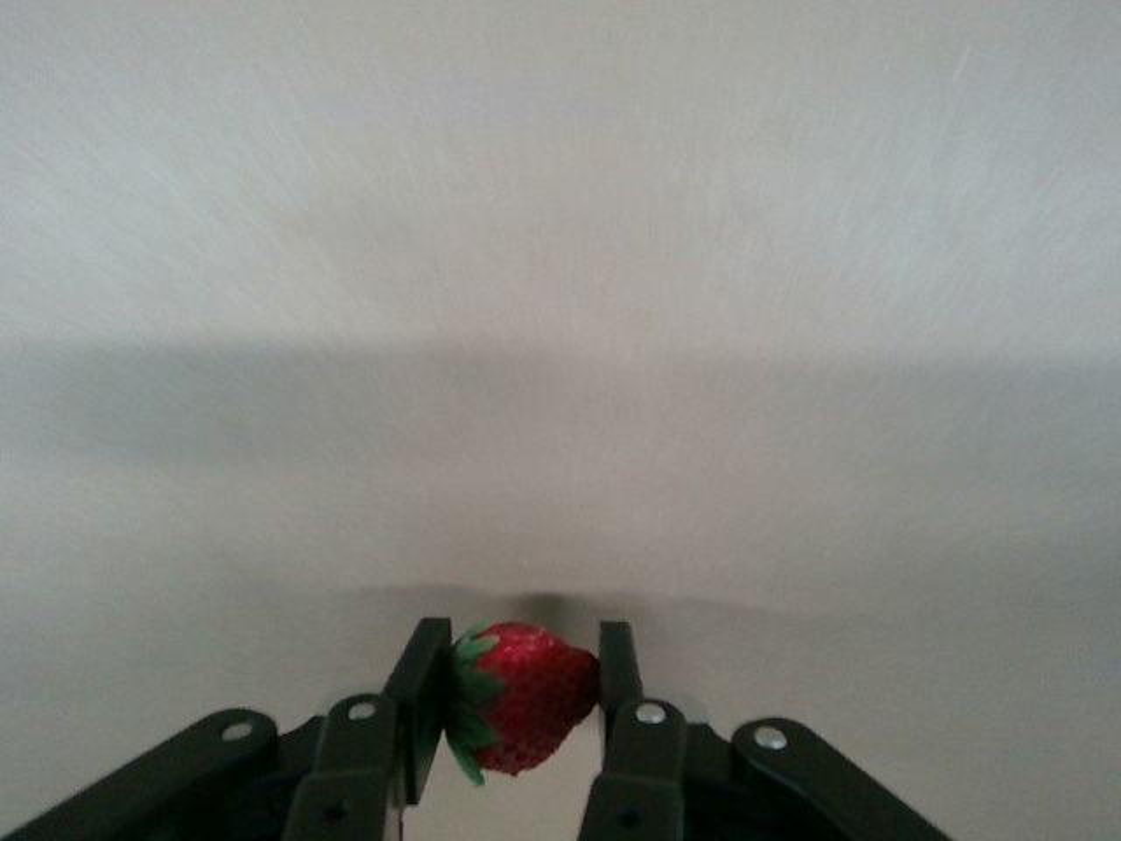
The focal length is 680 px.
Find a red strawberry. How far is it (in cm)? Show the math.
Position in the image: (526, 698)
Endpoints: (522, 622), (522, 771)
Apparent size = 771 - 622 = 149 px
True size ≈ 2.9 cm
Depth = focal length * true size / apparent size = 680 * 2.9 / 149 = 13.2 cm
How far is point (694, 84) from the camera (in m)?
0.150
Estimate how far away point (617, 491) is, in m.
0.168
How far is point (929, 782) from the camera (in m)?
0.177
